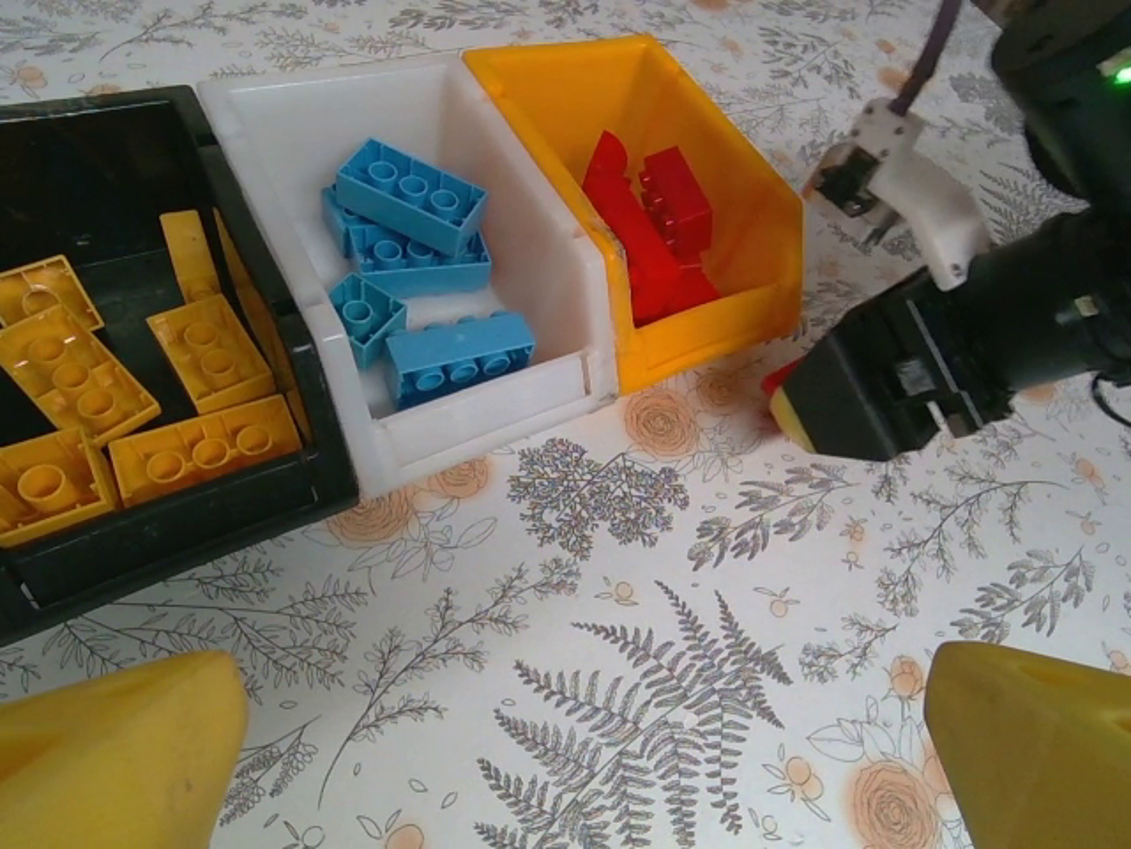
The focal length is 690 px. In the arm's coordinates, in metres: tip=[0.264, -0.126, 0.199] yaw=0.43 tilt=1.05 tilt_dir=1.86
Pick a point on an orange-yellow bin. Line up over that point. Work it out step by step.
Orange-yellow bin: pixel (751, 239)
Spot straight below the gripper: (462, 797)
Gap right in the picture ≈ 0.126 m
Gap up in the picture ≈ 0.255 m
Picture right, in the arm's axes = (cos(yaw), sin(yaw)) = (cos(0.43), sin(0.43)) = (0.909, 0.417)
Picture up, in the arm's axes = (-sin(yaw), cos(yaw)) = (-0.417, 0.909)
Move = gap right × picture right + gap up × picture up = 0.126 × (0.909, 0.417) + 0.255 × (-0.417, 0.909) = (0.008, 0.284) m
Goal = tip + move = (0.264, -0.126) + (0.008, 0.284) = (0.272, 0.158) m
Length of the move = √(0.008² + 0.284²) = 0.284 m
Already lined up (within 0.02 m)? 0.284 ≥ 0.02, so no
